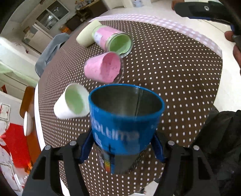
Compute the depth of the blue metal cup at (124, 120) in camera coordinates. Looks like 0.058 metres.
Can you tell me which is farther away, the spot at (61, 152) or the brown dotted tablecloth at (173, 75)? I'd go with the brown dotted tablecloth at (173, 75).
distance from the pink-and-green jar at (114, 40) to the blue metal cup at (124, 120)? That's roughly 0.182 metres.
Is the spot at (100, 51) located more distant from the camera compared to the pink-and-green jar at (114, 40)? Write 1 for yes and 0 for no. 1
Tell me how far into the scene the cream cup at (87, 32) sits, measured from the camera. That's 0.235 metres.
